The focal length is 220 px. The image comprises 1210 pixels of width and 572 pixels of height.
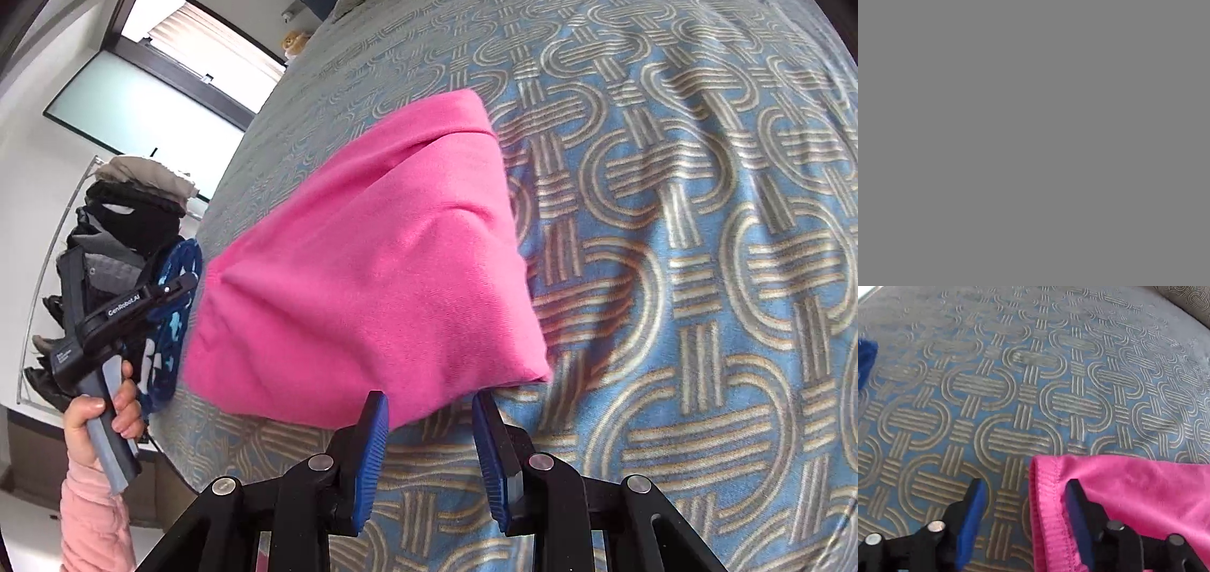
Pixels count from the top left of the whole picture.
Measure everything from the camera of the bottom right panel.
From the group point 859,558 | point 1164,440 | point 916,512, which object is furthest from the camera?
point 1164,440

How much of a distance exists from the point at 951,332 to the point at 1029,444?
0.203 m

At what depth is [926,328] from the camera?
27.6 centimetres

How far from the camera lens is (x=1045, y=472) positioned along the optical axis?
0.159 metres

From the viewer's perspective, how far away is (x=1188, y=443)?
233 millimetres

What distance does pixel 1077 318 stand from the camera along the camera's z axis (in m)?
0.347

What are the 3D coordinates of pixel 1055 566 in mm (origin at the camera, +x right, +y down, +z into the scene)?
(14, 86, 116)

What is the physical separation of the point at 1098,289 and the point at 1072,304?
6.77 inches

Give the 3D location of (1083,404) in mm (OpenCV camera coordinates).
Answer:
(54, -27, 236)

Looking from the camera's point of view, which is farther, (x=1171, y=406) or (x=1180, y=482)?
(x=1171, y=406)

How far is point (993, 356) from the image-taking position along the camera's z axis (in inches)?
10.13

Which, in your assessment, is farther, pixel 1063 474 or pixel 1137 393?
pixel 1137 393

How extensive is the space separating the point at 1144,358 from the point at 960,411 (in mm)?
293

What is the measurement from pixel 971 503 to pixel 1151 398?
10.42 inches

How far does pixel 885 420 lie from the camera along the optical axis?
0.188m

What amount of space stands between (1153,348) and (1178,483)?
266 mm

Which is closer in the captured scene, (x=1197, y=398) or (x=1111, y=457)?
(x=1111, y=457)

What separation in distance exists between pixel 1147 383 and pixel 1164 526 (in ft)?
0.655

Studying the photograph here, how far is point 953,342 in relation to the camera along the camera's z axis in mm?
263

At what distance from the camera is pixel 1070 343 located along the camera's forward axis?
0.297 metres

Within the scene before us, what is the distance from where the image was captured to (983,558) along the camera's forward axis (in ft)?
0.463

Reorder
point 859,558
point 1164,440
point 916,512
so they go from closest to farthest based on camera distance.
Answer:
point 859,558 → point 916,512 → point 1164,440

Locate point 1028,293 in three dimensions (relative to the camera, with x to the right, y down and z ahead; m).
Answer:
(-0.007, -0.276, 0.383)
